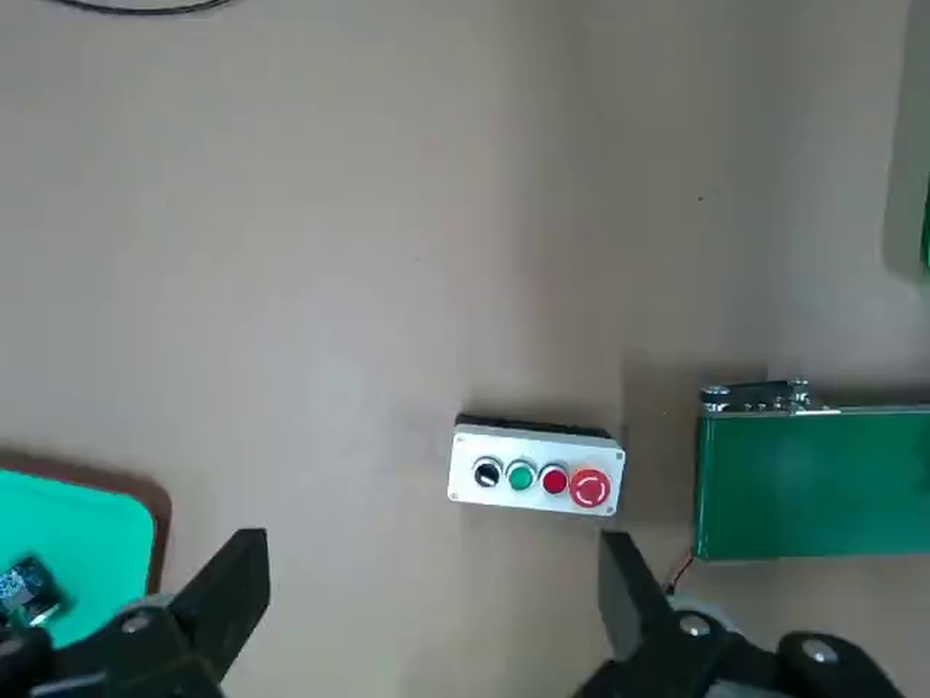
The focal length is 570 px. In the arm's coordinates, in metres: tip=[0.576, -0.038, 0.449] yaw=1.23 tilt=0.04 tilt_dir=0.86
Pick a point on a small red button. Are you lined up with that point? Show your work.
Small red button: at (589, 487)
Where the gripper would land: (452, 345)
Gap right in the picture: about 0.130 m
Gap up in the picture: about -0.128 m
Picture right, in the arm's axes = (cos(yaw), sin(yaw)) = (cos(1.23), sin(1.23)) = (0.334, 0.942)
Picture up, in the arm's axes = (-sin(yaw), cos(yaw)) = (-0.942, 0.334)
Move = gap right * picture right + gap up * picture up = 0.130 * (0.334, 0.942) + (-0.128) * (-0.942, 0.334) = (0.164, 0.080) m
Target = tip + move = (0.576, -0.038) + (0.164, 0.080) = (0.740, 0.042) m
Length of the move = sqrt(0.164^2 + 0.080^2) = 0.182 m
Lined up (within 0.02 m)? 0.182 >= 0.02, so no
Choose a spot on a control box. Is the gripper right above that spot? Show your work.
Control box: at (538, 466)
Where the gripper would land: (452, 345)
Gap right in the picture: about 0.084 m
Gap up in the picture: about -0.111 m
Picture right, in the arm's axes = (cos(yaw), sin(yaw)) = (cos(1.23), sin(1.23)) = (0.334, 0.942)
Picture up, in the arm's axes = (-sin(yaw), cos(yaw)) = (-0.942, 0.334)
Move = gap right * picture right + gap up * picture up = 0.084 * (0.334, 0.942) + (-0.111) * (-0.942, 0.334) = (0.133, 0.042) m
Target = tip + move = (0.576, -0.038) + (0.133, 0.042) = (0.709, 0.004) m
Length of the move = sqrt(0.133^2 + 0.042^2) = 0.139 m
Lined up (within 0.02 m)? 0.139 >= 0.02, so no
